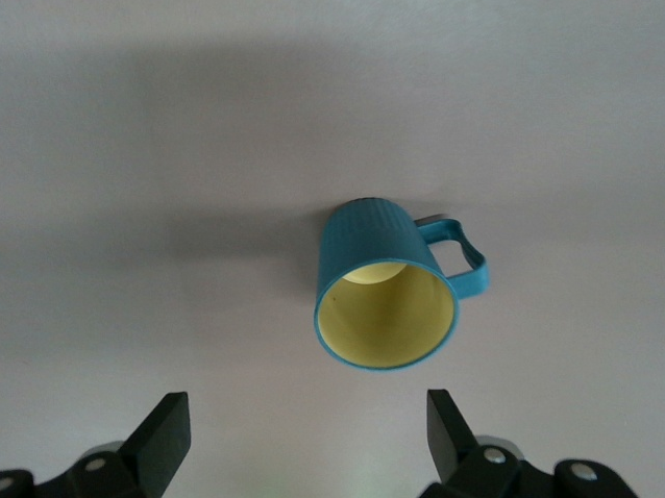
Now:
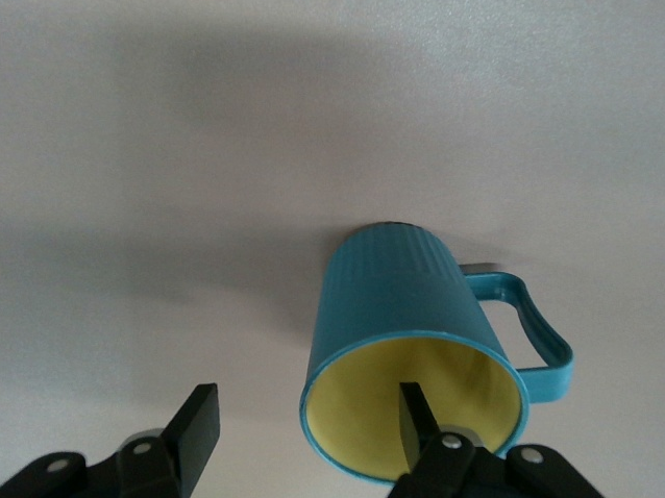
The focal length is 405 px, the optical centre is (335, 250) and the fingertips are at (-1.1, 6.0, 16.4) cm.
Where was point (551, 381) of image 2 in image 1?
[474, 280]
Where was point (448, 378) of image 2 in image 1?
[410, 295]
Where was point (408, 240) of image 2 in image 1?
[371, 208]
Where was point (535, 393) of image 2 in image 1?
[461, 291]
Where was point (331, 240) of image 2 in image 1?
[320, 218]
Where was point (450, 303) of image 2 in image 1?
[402, 243]
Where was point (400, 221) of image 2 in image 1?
[366, 196]
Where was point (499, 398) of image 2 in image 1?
[442, 299]
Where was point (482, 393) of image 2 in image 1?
[434, 300]
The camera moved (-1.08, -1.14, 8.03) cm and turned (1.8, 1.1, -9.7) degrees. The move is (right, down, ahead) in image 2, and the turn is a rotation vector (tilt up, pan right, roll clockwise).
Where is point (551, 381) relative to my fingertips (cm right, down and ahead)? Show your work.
Match in image 1: (474, 280)
Lens distortion: small
Without the rotation = (474, 280) rotated by (-1.8, -1.1, 9.7) degrees = (458, 315)
Parallax in x = 458 - 551 = -93 px
Pixels from centre = 458 - 335 = 123 px
Depth = (focal length · move right - pixels from centre · move ahead) / parallax = (405 · (-1.08) - 123 · 8.03) / (-93) = (-437.4 - 987.69) / (-93) = -1425.09 / (-93) = 15.3 cm
Right of the camera = (x - centre x) · depth / focal length = (551 - 335) · 15.3 / 405 = 8.2 cm
Down from the camera = (y - centre y) · depth / focal length = (381 - 250) · 15.3 / 405 = 4.9 cm
Offset = (right, down, depth) - fingertips = (8.2, 4.9, 15.3) - (-1.1, 6.0, 16.4) = (9.3, -1.1, -1.1) cm
Between the fingers? no
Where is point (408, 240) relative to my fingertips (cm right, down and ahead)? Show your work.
Match in image 1: (371, 208)
Lens distortion: small
Without the rotation = (371, 208) rotated by (-1.8, -1.1, 9.7) degrees = (369, 227)
Parallax in x = 369 - 408 = -39 px
Pixels from centre = 369 - 335 = 34 px
Depth = (focal length · move right - pixels from centre · move ahead) / parallax = (405 · (-1.08) - 34 · 8.03) / (-39) = (-437.4 - 273.02) / (-39) = -710.42 / (-39) = 18.2 cm
Right of the camera = (x - centre x) · depth / focal length = (408 - 335) · 18.2 / 405 = 3.3 cm
Down from the camera = (y - centre y) · depth / focal length = (240 - 250) · 18.2 / 405 = -0.4 cm
Offset = (right, down, depth) - fingertips = (3.3, -0.4, 18.2) - (-1.1, 6.0, 16.4) = (4.4, -6.4, 1.8) cm
Between the fingers? no
